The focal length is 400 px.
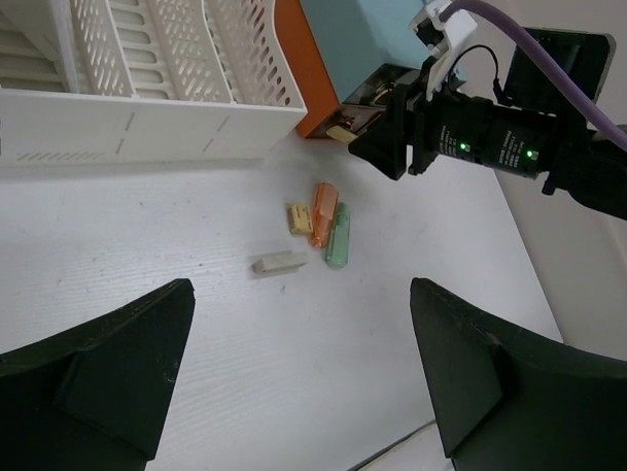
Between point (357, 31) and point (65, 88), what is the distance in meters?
0.276

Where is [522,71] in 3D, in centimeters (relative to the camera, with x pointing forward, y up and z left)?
(32.4, 13.2, -16.9)

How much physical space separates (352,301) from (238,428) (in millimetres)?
184

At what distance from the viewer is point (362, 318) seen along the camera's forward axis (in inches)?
17.81

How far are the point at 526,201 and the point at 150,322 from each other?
0.792 metres

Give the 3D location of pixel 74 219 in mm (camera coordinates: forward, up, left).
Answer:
(315, 13, 188)

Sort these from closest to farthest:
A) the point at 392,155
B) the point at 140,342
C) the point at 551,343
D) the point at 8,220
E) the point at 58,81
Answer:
the point at 551,343
the point at 140,342
the point at 8,220
the point at 58,81
the point at 392,155

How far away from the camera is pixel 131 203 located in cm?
34.7

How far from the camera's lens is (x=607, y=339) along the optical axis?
670 mm

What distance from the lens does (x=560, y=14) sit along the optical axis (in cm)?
70.2

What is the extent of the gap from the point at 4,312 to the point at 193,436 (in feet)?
0.523

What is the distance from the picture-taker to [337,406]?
391 mm

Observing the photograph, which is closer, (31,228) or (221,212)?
(31,228)

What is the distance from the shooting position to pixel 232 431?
326 millimetres

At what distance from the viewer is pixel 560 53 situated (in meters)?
0.305

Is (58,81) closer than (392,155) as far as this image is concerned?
Yes

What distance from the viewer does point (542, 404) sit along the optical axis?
63 millimetres

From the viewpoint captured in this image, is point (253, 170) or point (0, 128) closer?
point (0, 128)

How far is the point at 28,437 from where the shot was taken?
0.065 meters

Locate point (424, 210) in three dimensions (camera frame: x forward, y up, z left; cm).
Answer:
(60.1, 3.7, -16.6)

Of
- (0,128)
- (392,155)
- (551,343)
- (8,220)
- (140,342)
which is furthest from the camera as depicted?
(392,155)

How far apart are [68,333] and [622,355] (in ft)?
2.690

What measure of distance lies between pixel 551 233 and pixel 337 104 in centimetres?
51.7
